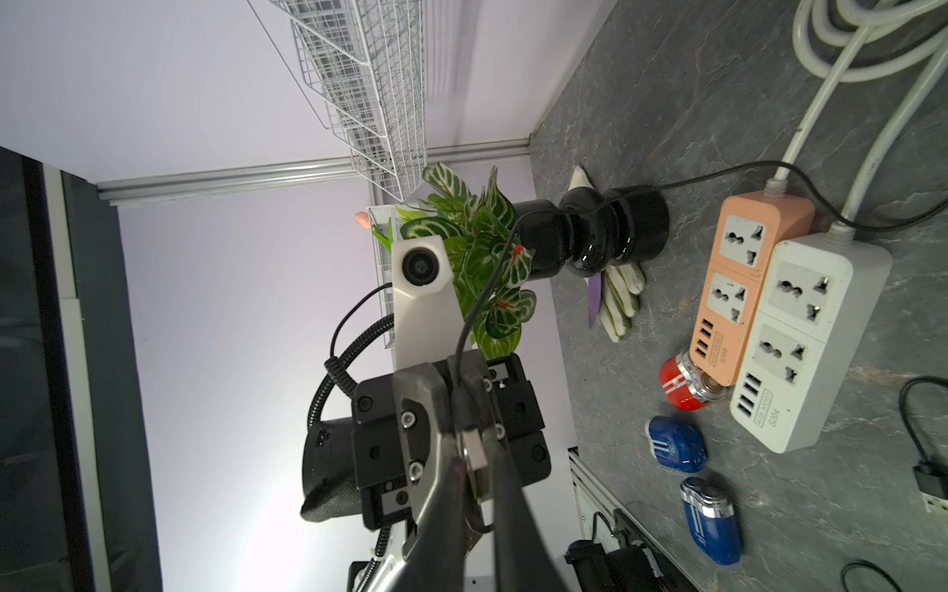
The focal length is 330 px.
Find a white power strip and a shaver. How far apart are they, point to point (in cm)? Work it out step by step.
White power strip: at (824, 280), depth ~ 22.1 cm
Shaver: at (709, 508), depth ~ 34.9 cm
Difference in the image plane ~ 22.2 cm
Depth difference = 34.9 - 22.1 = 12.8 cm
Distance = sqrt(difference in the image plane**2 + depth difference**2) = sqrt(22.2**2 + 12.8**2) = 25.6 cm
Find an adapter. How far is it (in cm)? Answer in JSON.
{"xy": [758, 220], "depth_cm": 25.3}
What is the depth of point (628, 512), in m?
0.576
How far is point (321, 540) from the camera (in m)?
0.749
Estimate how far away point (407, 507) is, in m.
0.075
